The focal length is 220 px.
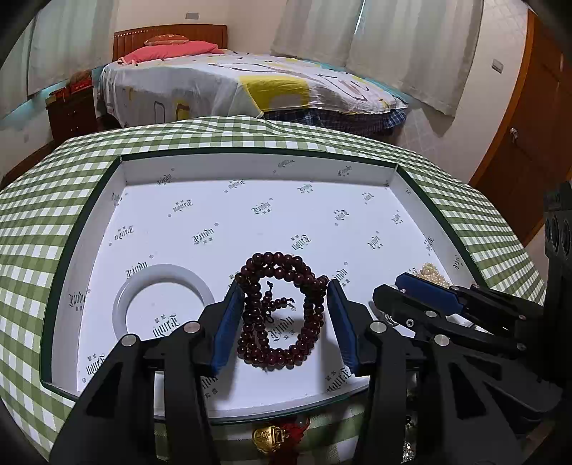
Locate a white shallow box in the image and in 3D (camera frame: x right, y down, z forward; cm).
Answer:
(257, 171), at (-3.0, -6.1, 22.3)

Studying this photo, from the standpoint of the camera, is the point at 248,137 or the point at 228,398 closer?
the point at 228,398

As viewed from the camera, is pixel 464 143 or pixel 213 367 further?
pixel 464 143

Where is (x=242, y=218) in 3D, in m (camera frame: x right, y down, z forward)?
(-0.038, -0.011, 0.185)

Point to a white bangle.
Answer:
(163, 279)

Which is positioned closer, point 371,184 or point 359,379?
point 359,379

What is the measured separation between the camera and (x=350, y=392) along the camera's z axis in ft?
0.257

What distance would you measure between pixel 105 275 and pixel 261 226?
0.134 m

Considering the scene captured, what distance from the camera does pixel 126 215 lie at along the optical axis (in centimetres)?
16.1

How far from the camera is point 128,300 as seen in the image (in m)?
0.112

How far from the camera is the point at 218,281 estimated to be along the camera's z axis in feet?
0.463

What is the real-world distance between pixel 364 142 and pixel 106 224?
493mm

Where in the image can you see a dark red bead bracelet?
(307,311)

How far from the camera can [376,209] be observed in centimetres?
23.3

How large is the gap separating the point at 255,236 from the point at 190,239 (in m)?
0.051

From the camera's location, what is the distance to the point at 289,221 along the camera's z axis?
0.632 ft

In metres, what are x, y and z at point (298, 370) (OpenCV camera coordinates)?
(0.007, 0.081, 0.110)

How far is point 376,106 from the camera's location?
0.932 m

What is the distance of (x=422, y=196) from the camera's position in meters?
0.221

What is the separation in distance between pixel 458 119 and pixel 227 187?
170.1 centimetres
